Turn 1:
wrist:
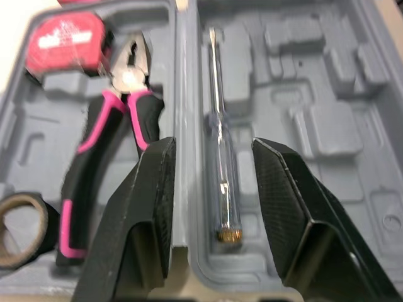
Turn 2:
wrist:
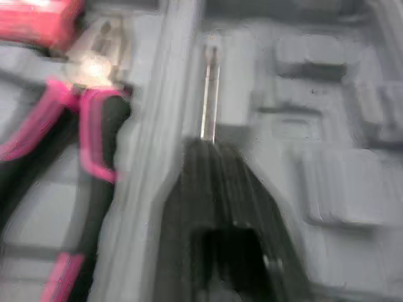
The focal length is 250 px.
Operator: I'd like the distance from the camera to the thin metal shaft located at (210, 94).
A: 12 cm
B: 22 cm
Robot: A
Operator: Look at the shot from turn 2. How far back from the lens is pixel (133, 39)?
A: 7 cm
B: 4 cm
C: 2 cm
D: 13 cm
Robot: D
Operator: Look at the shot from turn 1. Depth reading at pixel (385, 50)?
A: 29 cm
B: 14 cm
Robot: B
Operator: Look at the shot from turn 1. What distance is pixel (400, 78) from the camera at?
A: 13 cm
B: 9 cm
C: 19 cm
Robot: A
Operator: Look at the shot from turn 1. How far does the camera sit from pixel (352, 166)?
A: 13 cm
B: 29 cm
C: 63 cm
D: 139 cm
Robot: A
